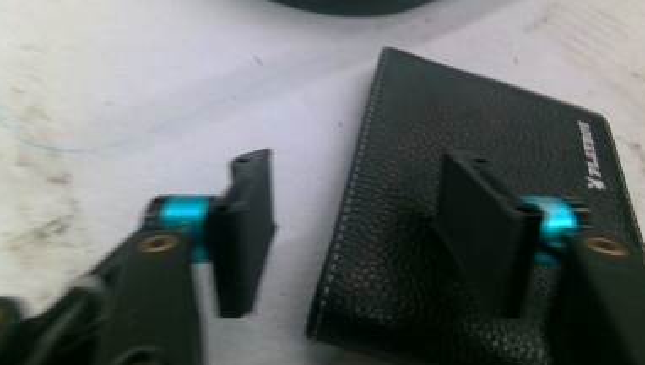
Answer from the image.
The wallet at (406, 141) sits 11.6 centimeters from the camera.
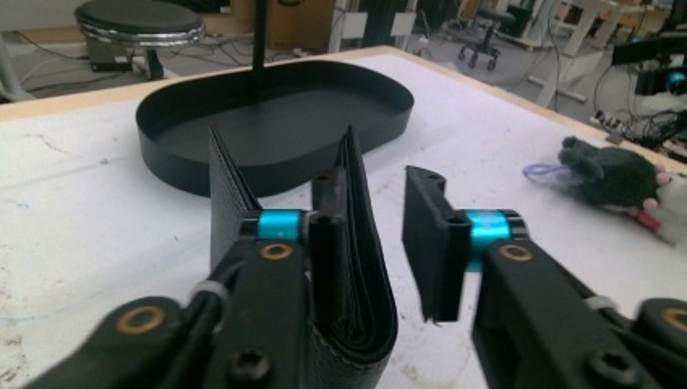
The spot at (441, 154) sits 37.0 centimeters from the camera.
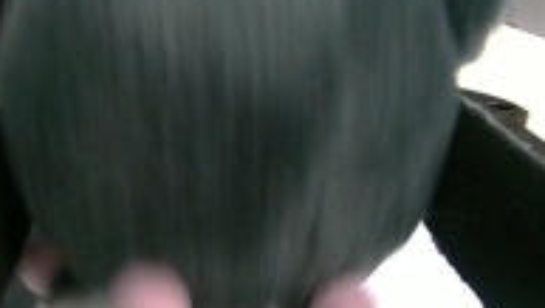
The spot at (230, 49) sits 7.5 centimeters from the camera.
